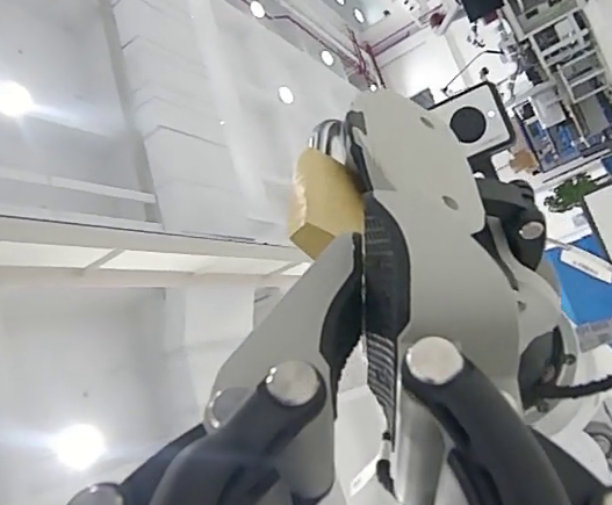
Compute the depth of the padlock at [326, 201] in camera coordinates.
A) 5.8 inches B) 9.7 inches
A
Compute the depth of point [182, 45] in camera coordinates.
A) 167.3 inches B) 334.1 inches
A
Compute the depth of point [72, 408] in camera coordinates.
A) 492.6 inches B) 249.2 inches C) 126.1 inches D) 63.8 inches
C
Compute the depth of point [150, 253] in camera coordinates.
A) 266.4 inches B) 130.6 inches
B
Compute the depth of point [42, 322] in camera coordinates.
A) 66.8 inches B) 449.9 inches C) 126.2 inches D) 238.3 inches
C
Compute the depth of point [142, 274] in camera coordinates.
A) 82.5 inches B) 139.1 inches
B
